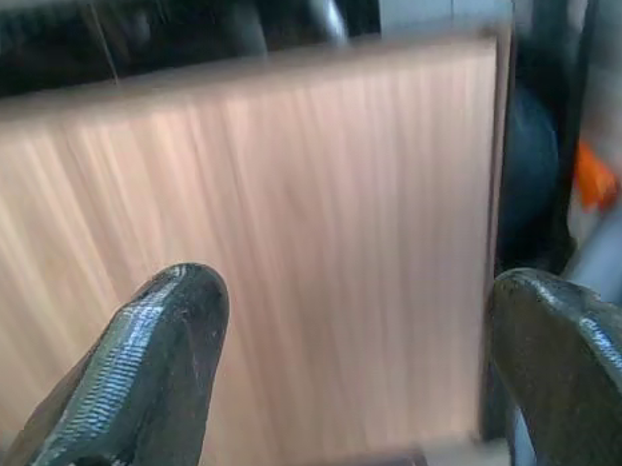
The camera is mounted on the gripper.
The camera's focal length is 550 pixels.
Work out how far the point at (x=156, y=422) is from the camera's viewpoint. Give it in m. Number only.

0.063

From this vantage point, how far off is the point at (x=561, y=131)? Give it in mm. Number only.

631

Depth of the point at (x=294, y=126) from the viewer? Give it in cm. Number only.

58.7

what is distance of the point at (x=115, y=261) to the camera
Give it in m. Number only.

0.628

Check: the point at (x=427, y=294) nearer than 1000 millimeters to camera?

yes

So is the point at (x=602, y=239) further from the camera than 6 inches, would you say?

yes

